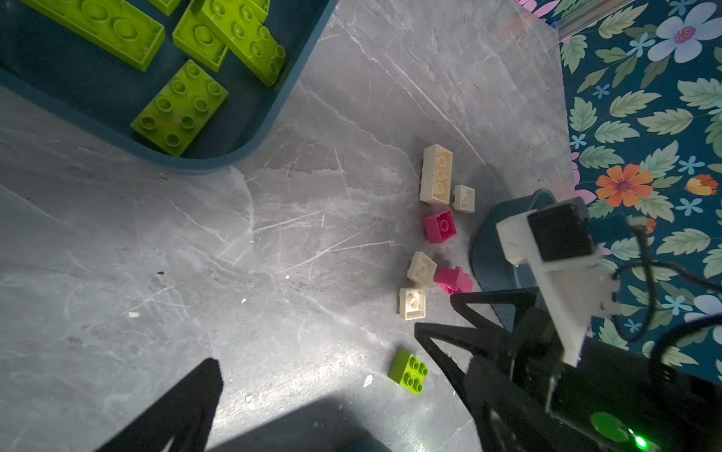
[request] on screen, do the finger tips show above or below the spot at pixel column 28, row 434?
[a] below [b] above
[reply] b
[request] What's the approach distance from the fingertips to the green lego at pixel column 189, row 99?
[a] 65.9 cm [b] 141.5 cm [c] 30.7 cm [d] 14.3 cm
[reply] d
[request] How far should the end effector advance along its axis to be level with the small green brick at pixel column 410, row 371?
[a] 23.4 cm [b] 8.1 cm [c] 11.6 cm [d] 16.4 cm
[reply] c
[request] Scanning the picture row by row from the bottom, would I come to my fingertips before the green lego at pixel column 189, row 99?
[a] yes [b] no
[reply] a
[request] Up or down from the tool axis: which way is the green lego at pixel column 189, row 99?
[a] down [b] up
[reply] b
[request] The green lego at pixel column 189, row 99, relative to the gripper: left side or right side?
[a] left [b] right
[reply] a
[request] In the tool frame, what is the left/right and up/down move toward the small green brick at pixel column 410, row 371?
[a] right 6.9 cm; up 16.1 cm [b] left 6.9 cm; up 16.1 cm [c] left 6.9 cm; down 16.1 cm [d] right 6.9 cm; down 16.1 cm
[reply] d
